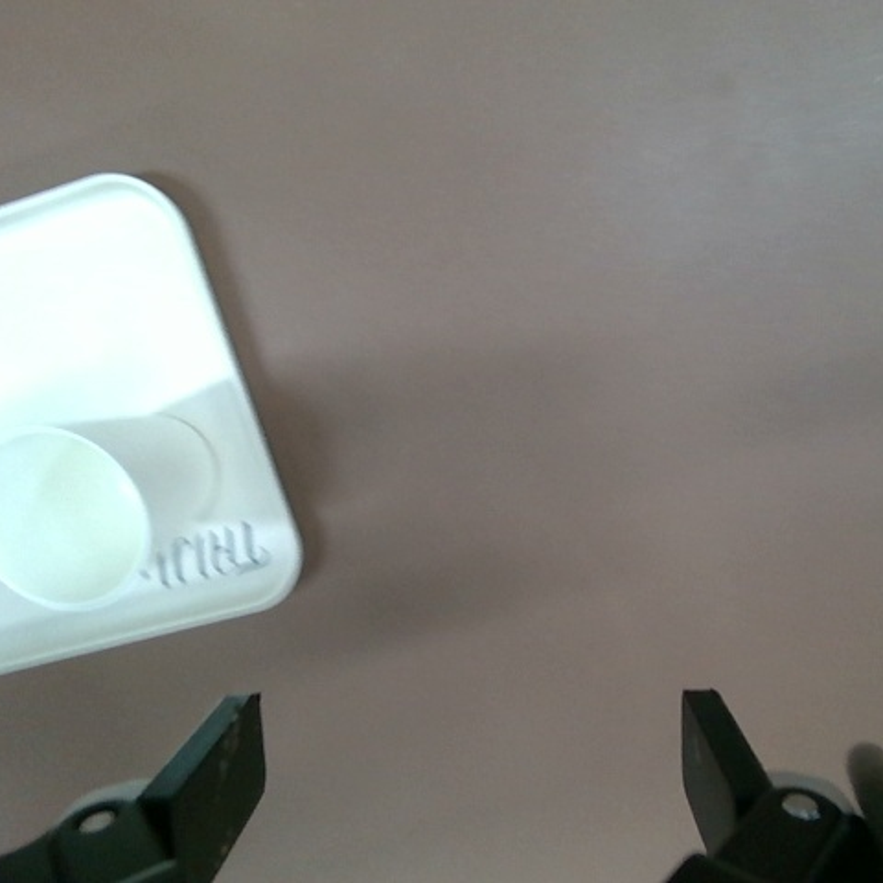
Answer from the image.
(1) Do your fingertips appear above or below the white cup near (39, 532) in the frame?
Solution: The fingertips appear below the white cup near (39, 532) in the frame.
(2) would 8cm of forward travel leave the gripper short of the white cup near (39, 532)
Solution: yes
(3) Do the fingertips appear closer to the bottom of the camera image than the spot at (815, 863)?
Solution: No.
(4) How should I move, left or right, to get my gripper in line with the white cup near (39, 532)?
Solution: Left, as far as I can tell.
